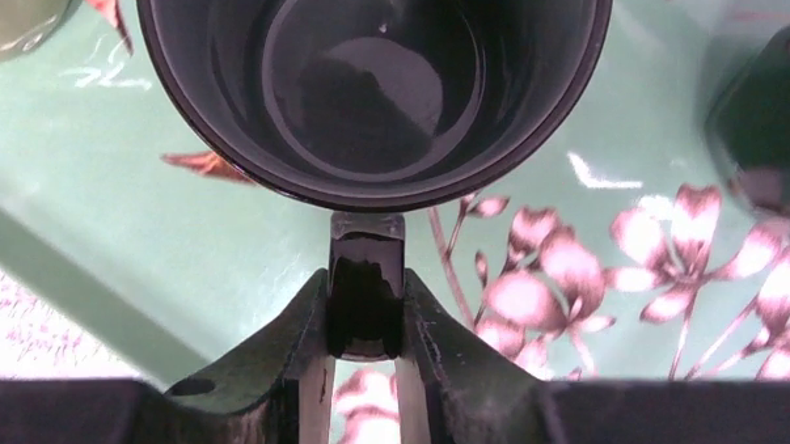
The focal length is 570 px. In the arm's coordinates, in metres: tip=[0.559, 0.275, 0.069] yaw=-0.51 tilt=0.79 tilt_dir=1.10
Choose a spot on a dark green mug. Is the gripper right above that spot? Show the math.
Dark green mug: pixel (374, 46)
Spot straight below the gripper: (365, 279)
Error right in the image ≈ 0.002 m
Error up in the image ≈ 0.063 m
Image right, in the arm's axes = (cos(yaw), sin(yaw)) = (cos(-0.51), sin(-0.51)) = (0.873, -0.488)
Image up, in the arm's axes = (-sin(yaw), cos(yaw)) = (0.488, 0.873)
Move = error right * image right + error up * image up = 0.002 * (0.873, -0.488) + 0.063 * (0.488, 0.873) = (0.032, 0.054) m
Target = tip + move = (0.559, 0.275) + (0.032, 0.054) = (0.591, 0.329) m
Length of the move = sqrt(0.032^2 + 0.054^2) = 0.063 m
Lined up (within 0.02 m)? 0.063 >= 0.02, so no
